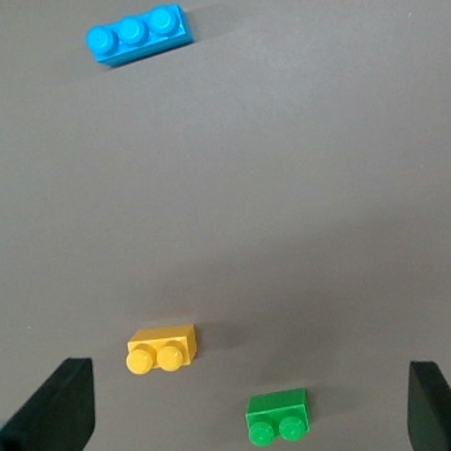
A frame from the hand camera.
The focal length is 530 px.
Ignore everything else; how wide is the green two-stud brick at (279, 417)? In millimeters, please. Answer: 66
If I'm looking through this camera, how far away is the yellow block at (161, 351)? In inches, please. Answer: 20.9
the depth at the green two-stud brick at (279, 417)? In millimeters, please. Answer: 546
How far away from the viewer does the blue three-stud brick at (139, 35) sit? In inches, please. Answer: 20.4
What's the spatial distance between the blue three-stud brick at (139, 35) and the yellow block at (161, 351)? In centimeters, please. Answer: 31.3
